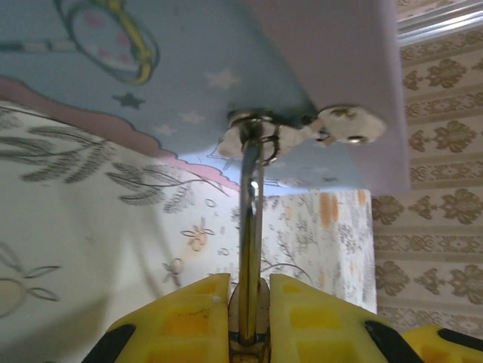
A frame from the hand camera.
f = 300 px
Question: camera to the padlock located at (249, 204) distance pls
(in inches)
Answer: 2.5 inches

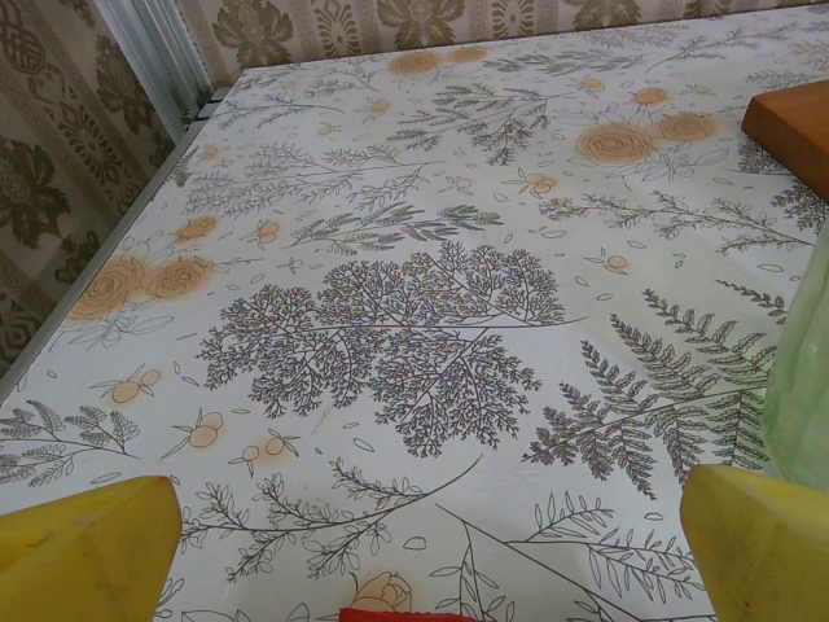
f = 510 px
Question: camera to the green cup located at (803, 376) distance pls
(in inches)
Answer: 5.3 inches

